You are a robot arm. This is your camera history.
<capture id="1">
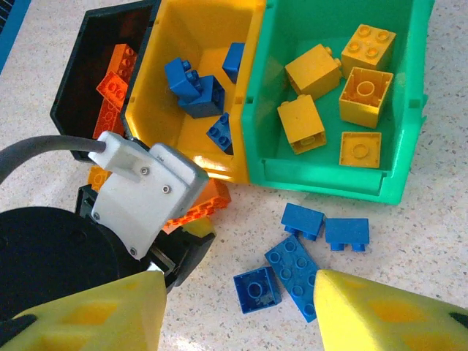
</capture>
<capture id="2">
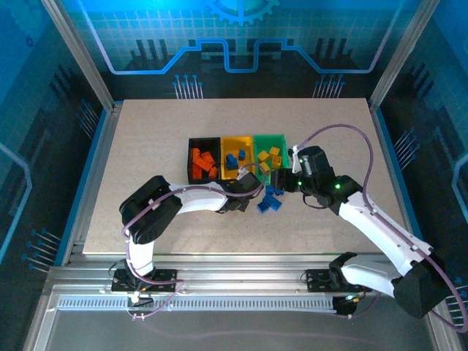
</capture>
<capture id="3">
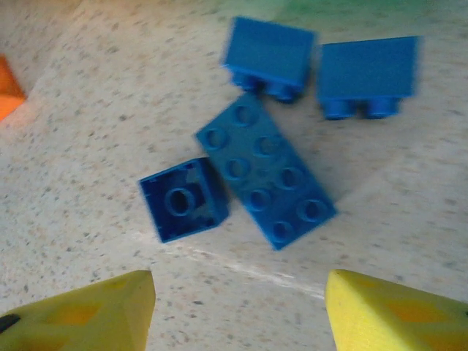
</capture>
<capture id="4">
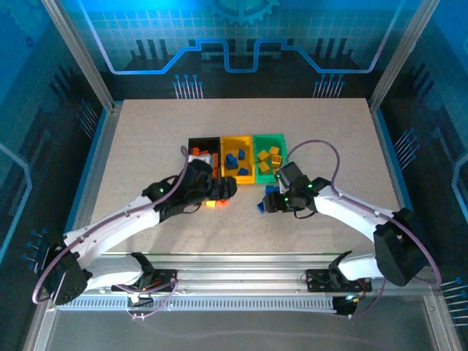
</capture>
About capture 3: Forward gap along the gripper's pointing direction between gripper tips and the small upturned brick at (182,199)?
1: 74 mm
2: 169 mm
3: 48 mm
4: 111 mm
3
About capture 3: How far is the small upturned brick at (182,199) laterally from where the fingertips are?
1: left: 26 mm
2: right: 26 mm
1
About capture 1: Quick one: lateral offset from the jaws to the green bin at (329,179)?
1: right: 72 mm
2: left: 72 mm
1
